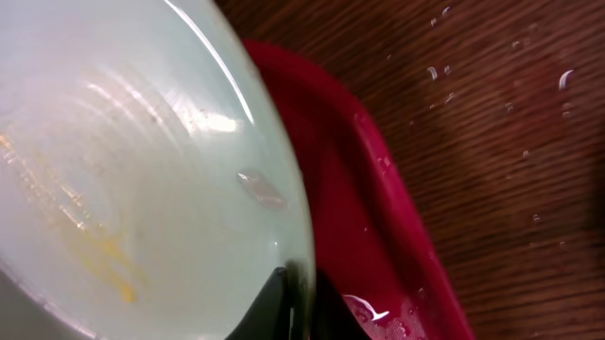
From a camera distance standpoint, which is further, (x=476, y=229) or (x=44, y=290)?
(x=44, y=290)

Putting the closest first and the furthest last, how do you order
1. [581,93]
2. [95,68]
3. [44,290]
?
1. [581,93]
2. [95,68]
3. [44,290]

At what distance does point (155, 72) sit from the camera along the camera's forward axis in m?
0.088

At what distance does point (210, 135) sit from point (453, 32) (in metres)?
0.070

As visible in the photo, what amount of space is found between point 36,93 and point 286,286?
0.104 metres

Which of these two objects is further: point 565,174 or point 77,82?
point 77,82

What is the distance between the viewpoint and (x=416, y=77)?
82mm

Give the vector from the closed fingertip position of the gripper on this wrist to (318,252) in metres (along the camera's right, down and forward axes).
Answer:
(0.006, -0.008, 0.004)

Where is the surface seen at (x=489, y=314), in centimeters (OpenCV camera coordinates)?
(5.4, 4.2, 8.7)

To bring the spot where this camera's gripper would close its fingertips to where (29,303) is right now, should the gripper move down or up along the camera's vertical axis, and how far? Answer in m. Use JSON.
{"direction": "down", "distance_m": 0.024}

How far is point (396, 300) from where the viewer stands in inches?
3.63

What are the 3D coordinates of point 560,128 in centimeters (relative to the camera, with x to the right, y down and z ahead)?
(6.2, -1.0, 7.3)

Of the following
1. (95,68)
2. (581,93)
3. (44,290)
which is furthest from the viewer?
(44,290)

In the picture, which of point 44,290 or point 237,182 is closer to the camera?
point 237,182

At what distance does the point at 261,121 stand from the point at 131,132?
0.042 m

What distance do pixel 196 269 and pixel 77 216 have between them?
0.162 ft

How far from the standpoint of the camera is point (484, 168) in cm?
8.0

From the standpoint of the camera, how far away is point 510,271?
0.082 m

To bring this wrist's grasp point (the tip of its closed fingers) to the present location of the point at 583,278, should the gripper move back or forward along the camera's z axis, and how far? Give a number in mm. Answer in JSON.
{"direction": "back", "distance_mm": 18}

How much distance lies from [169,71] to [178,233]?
2.00 inches

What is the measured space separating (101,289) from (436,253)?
0.399 feet

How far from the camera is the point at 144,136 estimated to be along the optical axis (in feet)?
0.308

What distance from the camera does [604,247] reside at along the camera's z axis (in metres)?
0.074

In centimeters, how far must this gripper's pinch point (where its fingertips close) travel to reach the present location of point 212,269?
2.9

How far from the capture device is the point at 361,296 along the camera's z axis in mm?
96

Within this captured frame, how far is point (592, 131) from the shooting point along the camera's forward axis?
7.1 cm

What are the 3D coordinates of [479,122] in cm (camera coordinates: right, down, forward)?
(4.7, -1.2, 7.9)
